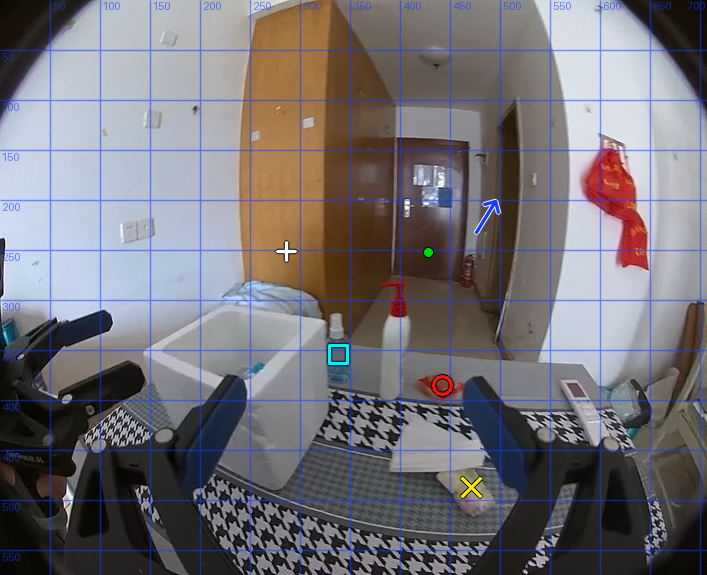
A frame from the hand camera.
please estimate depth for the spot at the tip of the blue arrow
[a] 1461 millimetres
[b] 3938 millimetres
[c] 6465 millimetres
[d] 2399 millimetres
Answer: [d] 2399 millimetres
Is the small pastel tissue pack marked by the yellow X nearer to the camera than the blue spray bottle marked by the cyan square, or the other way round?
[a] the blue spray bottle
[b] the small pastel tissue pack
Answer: [b] the small pastel tissue pack
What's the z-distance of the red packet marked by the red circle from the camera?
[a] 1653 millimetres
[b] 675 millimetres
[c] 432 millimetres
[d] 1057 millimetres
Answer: [c] 432 millimetres
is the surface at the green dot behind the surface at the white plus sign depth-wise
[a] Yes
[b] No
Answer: [a] Yes
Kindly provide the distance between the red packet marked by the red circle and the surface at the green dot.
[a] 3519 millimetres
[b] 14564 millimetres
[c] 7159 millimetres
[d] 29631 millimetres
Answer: [a] 3519 millimetres
